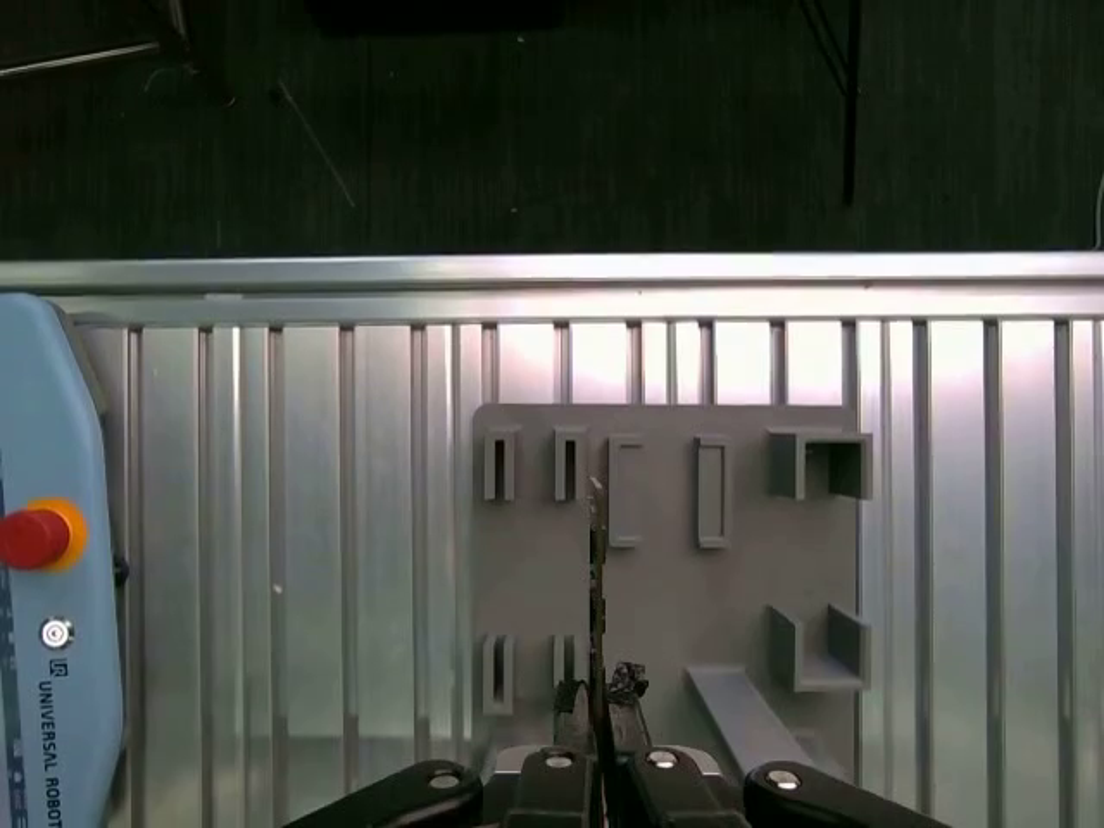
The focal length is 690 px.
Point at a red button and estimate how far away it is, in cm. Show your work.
Location: (31, 533)
Edges: (35, 509), (35, 568)
Span in pixels = 568 - 509 = 59 px
True span ≈ 2.8 cm
Depth = focal length * true span / span in pixels = 690 * 2.8 / 59 = 32.7 cm
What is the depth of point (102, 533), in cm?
34.1
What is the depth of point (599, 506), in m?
0.36
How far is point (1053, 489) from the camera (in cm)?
37.3
